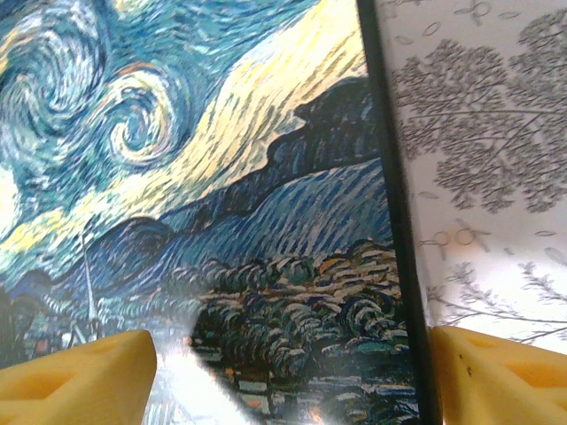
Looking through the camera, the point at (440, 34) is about 15.2 centimeters away.
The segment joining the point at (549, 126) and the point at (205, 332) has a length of 15.0 centimeters.
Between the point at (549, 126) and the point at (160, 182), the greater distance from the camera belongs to the point at (549, 126).
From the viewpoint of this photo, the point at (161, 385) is 10.8 centimeters away.
